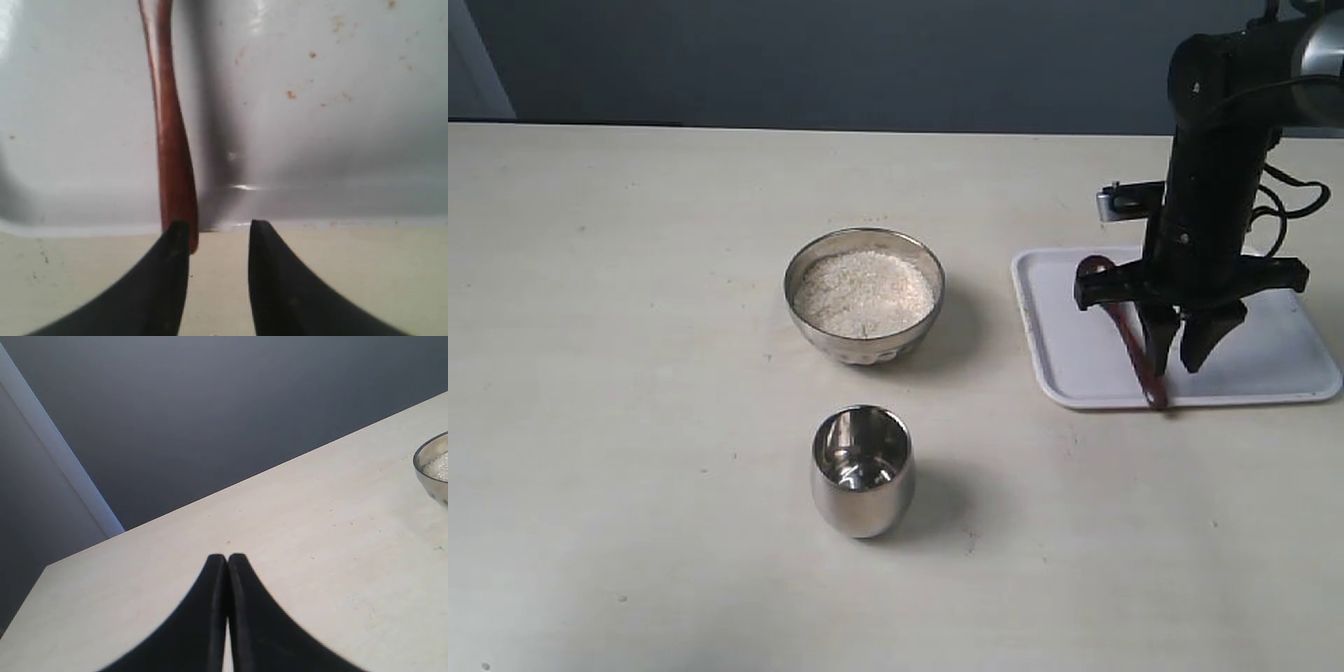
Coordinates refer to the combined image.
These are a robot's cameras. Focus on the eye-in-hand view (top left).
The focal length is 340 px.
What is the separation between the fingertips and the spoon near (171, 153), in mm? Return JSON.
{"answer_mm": 37}
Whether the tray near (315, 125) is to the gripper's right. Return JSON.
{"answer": true}
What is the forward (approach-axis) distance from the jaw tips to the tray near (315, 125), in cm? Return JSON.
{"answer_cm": 3.1}
